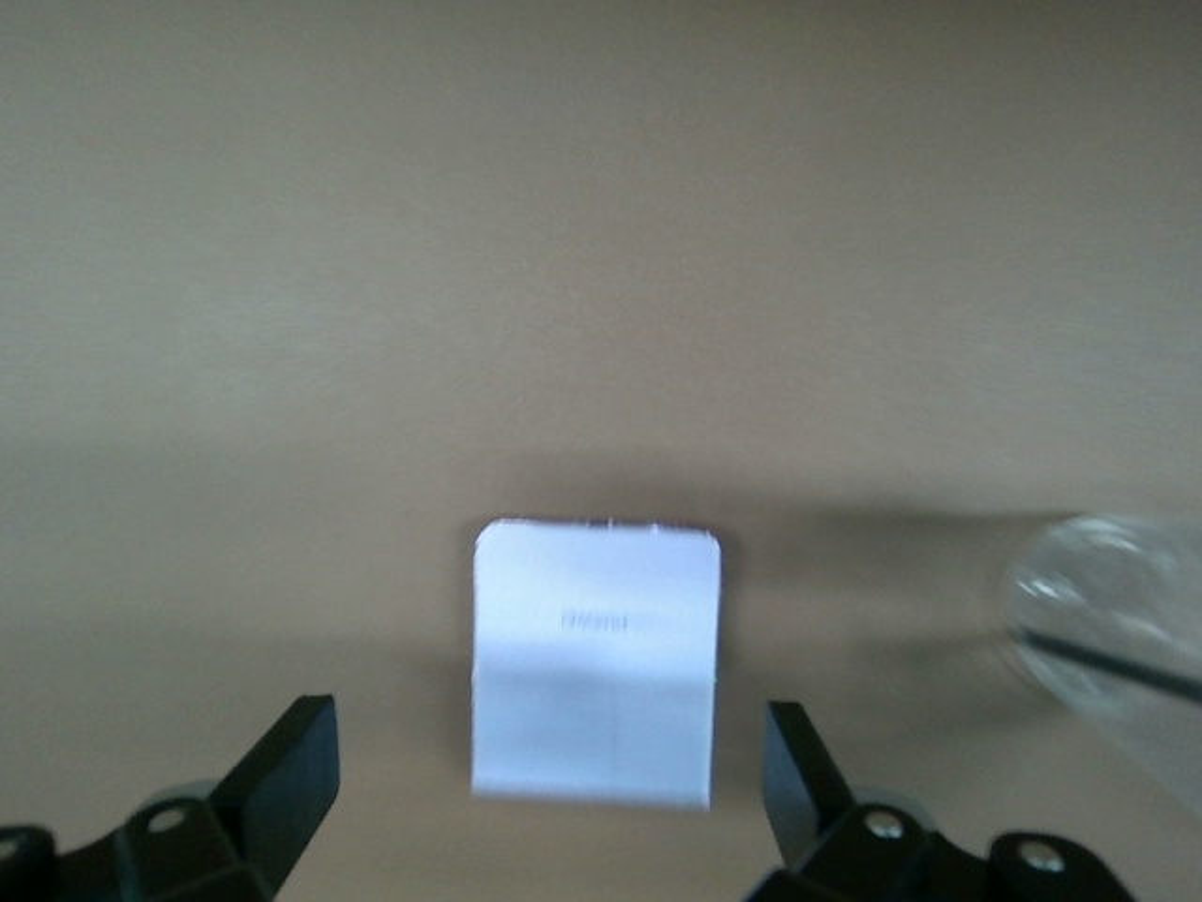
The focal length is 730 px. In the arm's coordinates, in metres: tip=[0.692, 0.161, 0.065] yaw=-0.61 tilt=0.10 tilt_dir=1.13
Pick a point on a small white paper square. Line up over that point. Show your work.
Small white paper square: at (594, 668)
Spot straight below the gripper: (571, 651)
Offset right in the picture: about 0.007 m
Offset up in the picture: about -0.005 m
Picture right, in the arm's axes = (cos(yaw), sin(yaw)) = (cos(-0.61), sin(-0.61)) = (0.820, -0.573)
Picture up, in the arm's axes = (-sin(yaw), cos(yaw)) = (0.573, 0.820)
Move = offset right * picture right + offset up * picture up = 0.007 * (0.820, -0.573) + (-0.005) * (0.573, 0.820) = (0.003, -0.008) m
Goal = tip + move = (0.692, 0.161) + (0.003, -0.008) = (0.695, 0.153) m
Distance to move = sqrt(0.003^2 + (-0.008)^2) = 0.009 m
Lined up already (within 0.02 m)? 0.009 < 0.02, so yes
